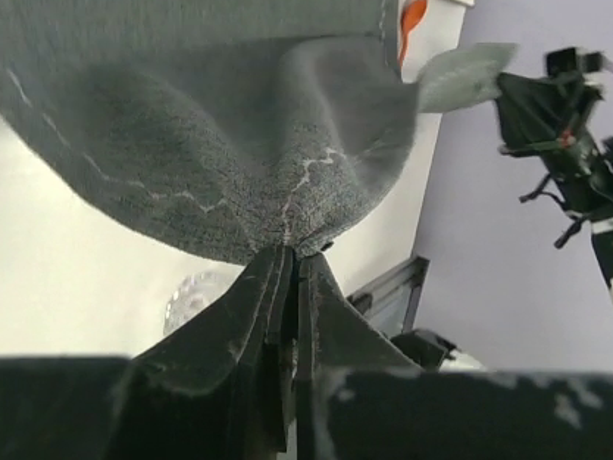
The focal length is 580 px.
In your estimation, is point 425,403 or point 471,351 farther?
point 471,351

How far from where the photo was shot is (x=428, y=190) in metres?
0.959

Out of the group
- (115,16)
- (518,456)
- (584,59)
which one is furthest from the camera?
(584,59)

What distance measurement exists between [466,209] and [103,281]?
68.1cm

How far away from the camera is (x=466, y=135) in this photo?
35.70 inches

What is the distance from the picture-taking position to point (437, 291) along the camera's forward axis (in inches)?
38.91

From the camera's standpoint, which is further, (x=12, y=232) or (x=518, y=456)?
(x=12, y=232)

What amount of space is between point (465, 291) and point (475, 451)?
967 mm

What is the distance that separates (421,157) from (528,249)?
0.228 metres

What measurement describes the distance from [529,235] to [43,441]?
36.50 inches

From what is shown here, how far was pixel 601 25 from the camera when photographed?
2.556 feet

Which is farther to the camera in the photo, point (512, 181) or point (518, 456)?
point (512, 181)

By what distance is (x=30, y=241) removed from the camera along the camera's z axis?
1.054 ft

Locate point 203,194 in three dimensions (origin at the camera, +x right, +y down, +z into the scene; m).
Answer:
(-0.030, -0.011, 0.169)

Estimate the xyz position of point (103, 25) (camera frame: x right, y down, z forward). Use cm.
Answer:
(-9.9, -10.0, 27.6)

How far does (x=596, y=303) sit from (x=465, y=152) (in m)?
0.300

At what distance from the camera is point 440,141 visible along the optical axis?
932mm

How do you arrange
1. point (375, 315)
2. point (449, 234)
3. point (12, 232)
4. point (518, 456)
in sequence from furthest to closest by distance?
point (449, 234) > point (375, 315) > point (12, 232) > point (518, 456)

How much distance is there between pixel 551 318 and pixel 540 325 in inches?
0.89

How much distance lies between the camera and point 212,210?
6.45 inches

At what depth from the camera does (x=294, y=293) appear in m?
0.115

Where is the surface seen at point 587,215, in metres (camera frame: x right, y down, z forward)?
(0.297, -0.016, 0.601)

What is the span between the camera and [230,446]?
5.4cm
